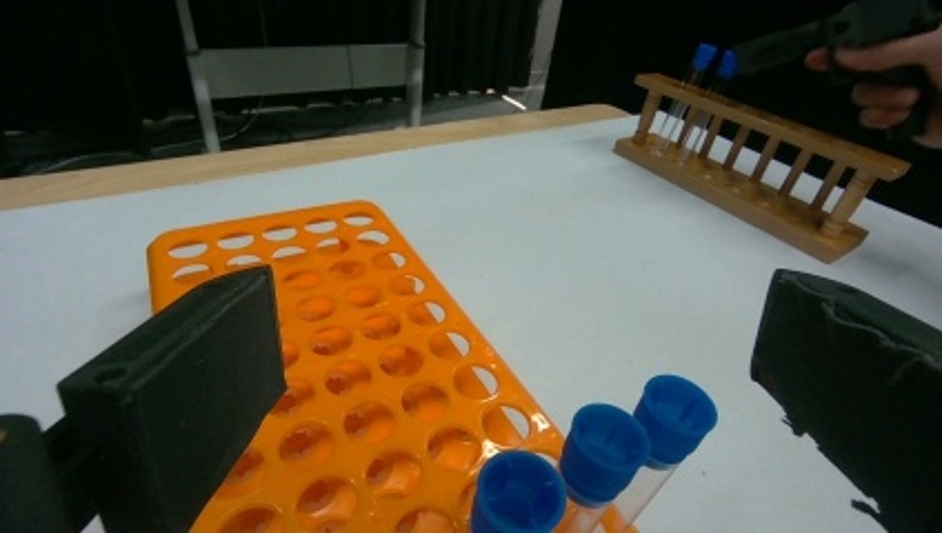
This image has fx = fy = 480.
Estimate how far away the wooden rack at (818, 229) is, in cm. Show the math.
Actual size ≈ 21.5 cm
Opposite edges: (636, 130), (856, 208)
Size in pixels = sqrt((856 - 636)^2 + (208 - 130)^2) = 233 px
Depth = focal length * actual size / size in pixels = 480 * 21.5 / 233 = 44.3 cm
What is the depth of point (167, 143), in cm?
180.4
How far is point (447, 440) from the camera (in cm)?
17.7
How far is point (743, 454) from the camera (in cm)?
23.9
